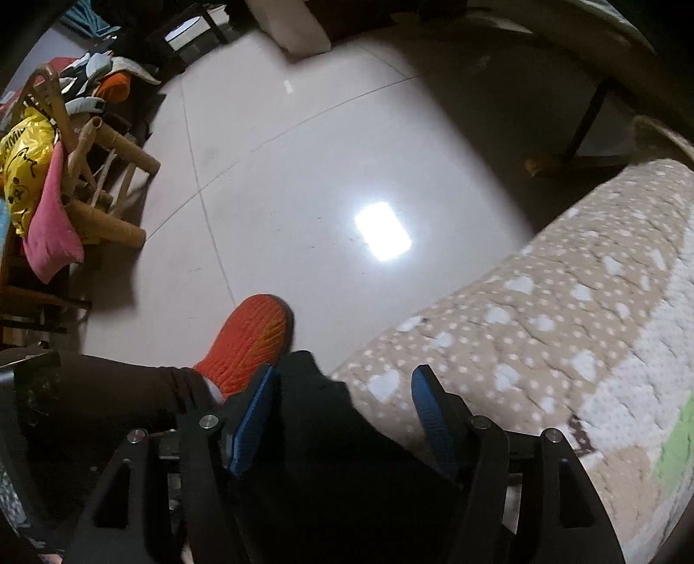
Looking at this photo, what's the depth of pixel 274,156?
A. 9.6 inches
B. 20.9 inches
B
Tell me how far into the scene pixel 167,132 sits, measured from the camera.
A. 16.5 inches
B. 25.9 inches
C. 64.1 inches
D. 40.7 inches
B
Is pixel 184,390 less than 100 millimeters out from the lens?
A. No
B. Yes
A
